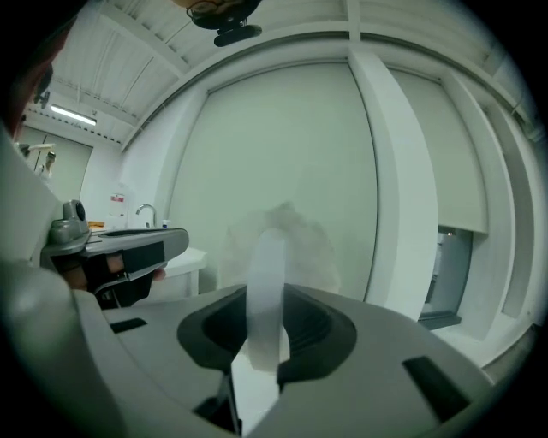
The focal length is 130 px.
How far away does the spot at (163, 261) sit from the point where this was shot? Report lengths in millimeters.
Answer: 117 mm
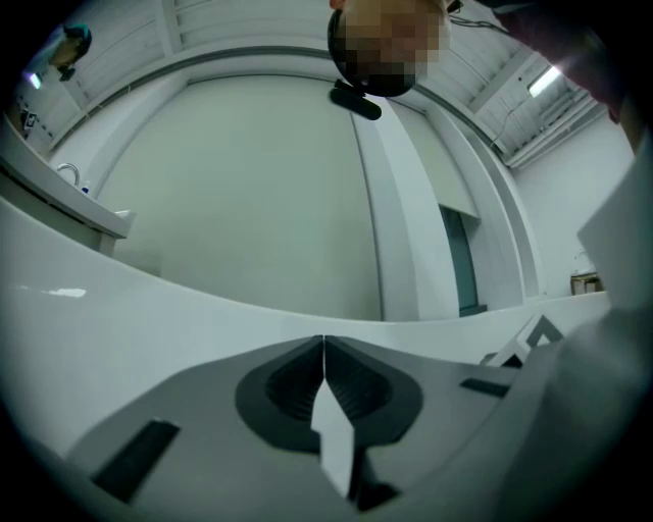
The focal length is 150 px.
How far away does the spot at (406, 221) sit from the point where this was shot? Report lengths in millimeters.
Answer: 451 mm
